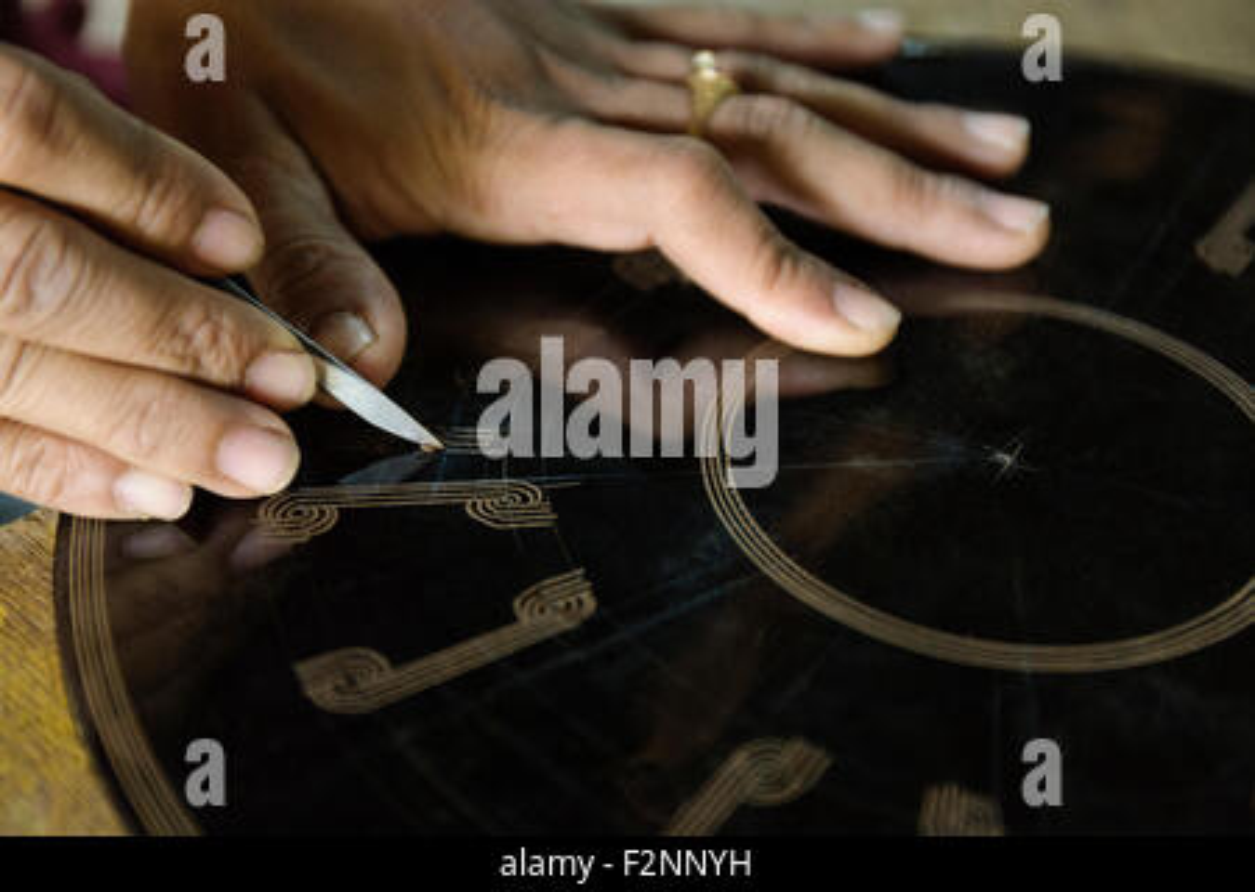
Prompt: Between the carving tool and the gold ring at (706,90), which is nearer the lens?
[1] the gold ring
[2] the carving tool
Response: 2

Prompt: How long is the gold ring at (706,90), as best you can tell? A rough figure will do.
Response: 2 centimeters

